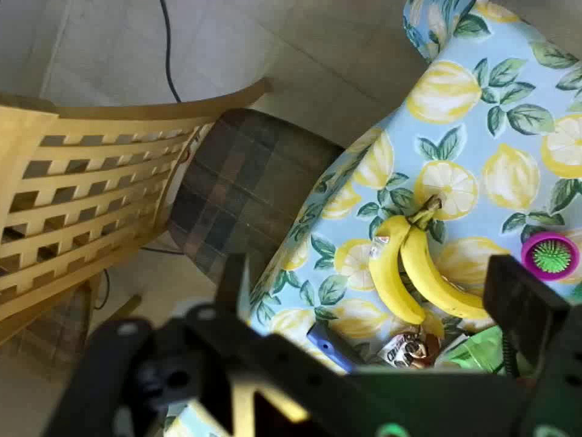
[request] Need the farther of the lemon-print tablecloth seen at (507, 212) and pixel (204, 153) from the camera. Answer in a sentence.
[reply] Given the lemon-print tablecloth seen at (507, 212) and pixel (204, 153), the farther one from the lens is pixel (204, 153).
